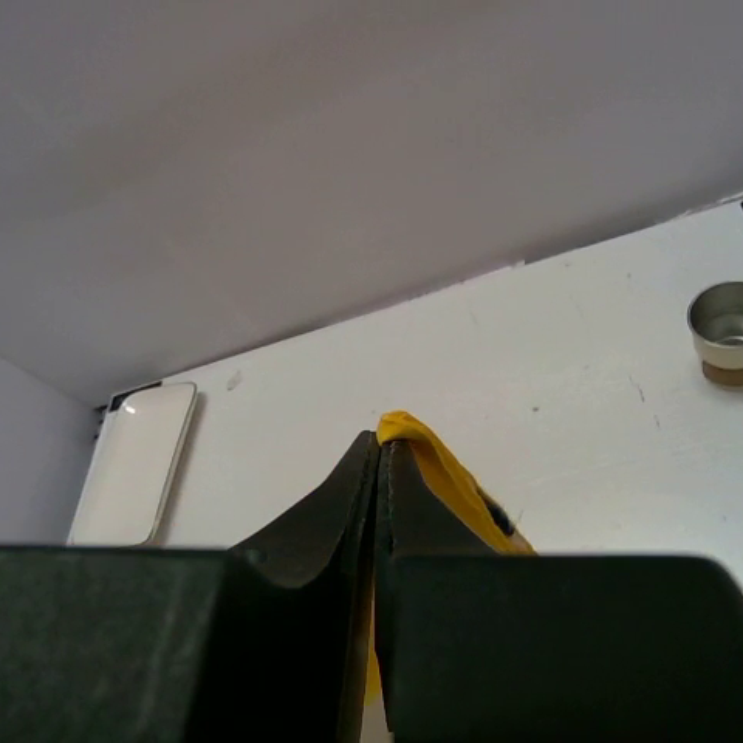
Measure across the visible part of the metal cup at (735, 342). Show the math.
True size ~ 9.9 cm
Endpoints: (735, 282), (735, 386)
Apparent size = 386 - 282 = 104 px
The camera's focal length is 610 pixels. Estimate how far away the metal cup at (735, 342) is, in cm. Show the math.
Distance from the camera = focal length * true size / apparent size = 610 * 9.9 / 104 = 58.1 cm
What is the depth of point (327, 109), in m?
0.629
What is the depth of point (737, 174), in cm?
70.8
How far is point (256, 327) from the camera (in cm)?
90.9
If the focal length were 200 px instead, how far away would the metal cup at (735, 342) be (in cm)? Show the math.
Distance from the camera = focal length * true size / apparent size = 200 * 9.9 / 104 = 19.0 cm
